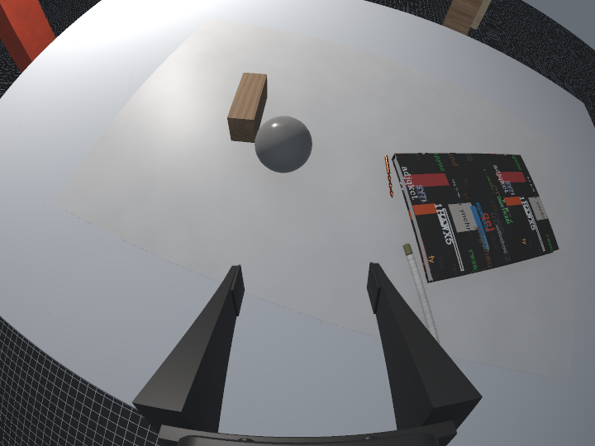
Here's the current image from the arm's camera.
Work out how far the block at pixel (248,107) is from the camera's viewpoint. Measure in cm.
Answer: About 29.7 centimeters.
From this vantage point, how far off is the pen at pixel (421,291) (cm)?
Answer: About 26.2 centimeters.
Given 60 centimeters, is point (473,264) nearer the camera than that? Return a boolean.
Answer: True
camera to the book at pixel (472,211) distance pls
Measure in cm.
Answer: About 29.5 centimeters.
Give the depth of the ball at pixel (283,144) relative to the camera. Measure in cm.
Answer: About 26.4 centimeters.
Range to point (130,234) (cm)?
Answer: About 27.2 centimeters.
